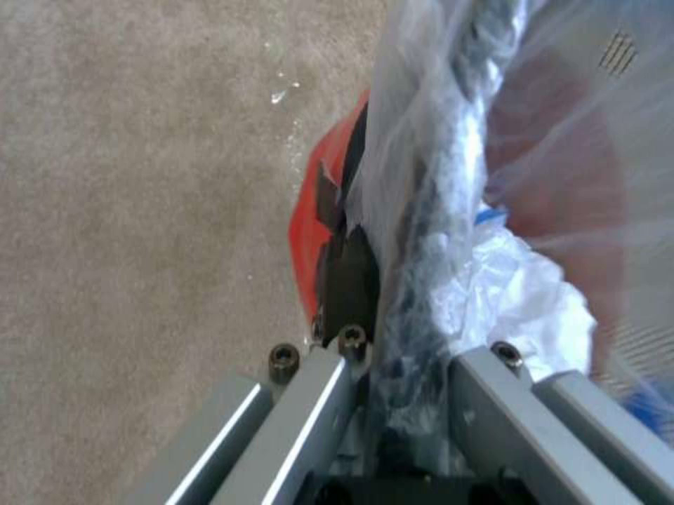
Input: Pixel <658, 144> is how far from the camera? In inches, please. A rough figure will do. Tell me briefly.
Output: The camera is separated from pixel <658, 144> by 7 inches.
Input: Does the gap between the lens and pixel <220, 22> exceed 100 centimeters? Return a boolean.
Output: False
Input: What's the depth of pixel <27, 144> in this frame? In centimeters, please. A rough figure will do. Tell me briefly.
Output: The range from the camera to pixel <27, 144> is 38 centimeters.
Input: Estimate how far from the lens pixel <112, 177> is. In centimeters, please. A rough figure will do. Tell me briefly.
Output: In this image, the depth of pixel <112, 177> is roughly 41 centimeters.
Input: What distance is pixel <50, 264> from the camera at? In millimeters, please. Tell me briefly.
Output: From the viewpoint of this photo, pixel <50, 264> is 378 millimeters away.
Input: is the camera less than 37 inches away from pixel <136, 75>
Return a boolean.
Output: True
